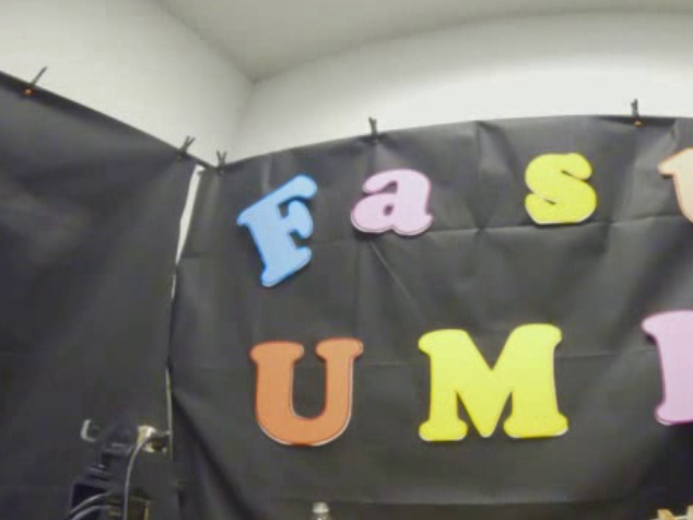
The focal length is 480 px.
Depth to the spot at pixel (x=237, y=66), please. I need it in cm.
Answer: Roughly 257.3 centimetres
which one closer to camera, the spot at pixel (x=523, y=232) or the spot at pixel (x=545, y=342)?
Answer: The spot at pixel (x=545, y=342)
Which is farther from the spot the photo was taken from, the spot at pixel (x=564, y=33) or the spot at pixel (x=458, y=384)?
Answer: The spot at pixel (x=564, y=33)
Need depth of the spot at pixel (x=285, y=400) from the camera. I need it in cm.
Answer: Roughly 115.7 centimetres
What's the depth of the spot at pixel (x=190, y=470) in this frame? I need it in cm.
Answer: Roughly 110.9 centimetres
